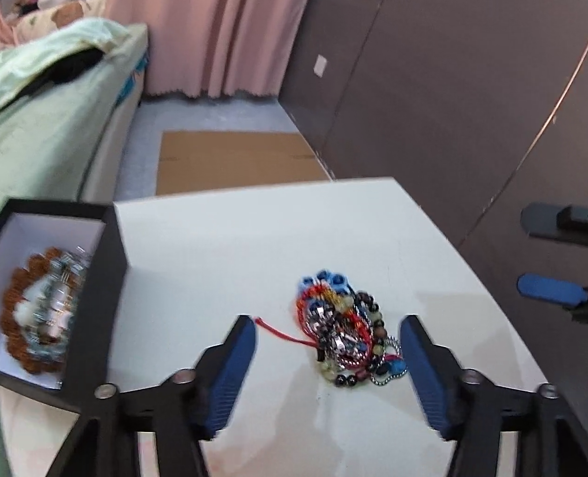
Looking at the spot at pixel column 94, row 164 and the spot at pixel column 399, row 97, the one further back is the spot at pixel column 399, row 97.
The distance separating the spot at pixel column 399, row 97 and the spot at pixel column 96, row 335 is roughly 89.2 cm.
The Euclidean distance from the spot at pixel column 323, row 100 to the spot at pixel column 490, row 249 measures 93.4 cm.
